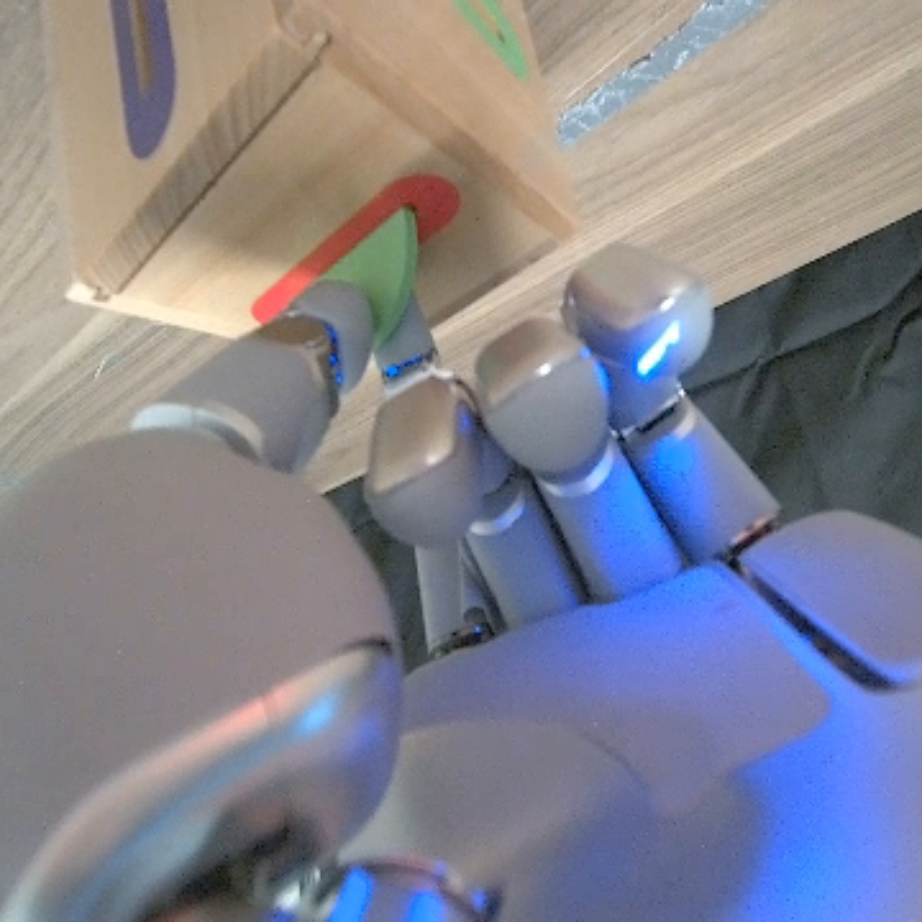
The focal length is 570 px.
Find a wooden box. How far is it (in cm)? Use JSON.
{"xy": [265, 116], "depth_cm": 9.9}
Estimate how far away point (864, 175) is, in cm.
34.2
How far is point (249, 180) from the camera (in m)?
0.109
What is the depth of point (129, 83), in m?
0.110
